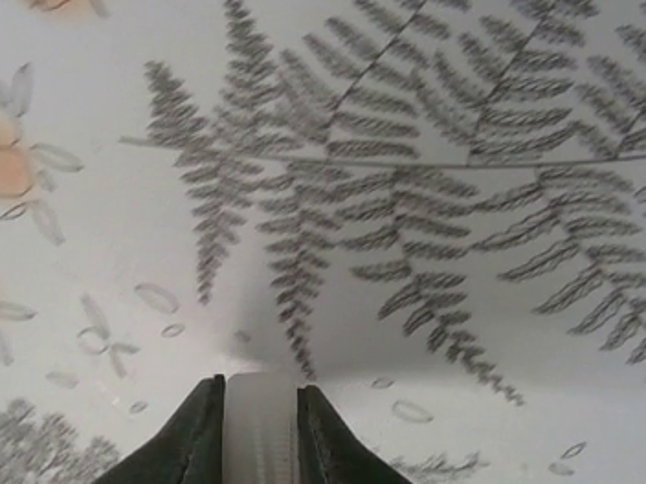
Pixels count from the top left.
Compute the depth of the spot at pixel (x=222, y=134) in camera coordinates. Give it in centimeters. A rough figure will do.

14

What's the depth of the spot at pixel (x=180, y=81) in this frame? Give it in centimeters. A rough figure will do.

13

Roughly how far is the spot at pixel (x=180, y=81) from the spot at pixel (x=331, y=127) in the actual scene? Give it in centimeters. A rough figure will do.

3

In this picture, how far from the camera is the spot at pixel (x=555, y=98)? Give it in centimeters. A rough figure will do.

13

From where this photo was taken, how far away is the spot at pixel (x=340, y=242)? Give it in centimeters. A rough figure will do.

14

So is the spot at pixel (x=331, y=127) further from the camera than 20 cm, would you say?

No.

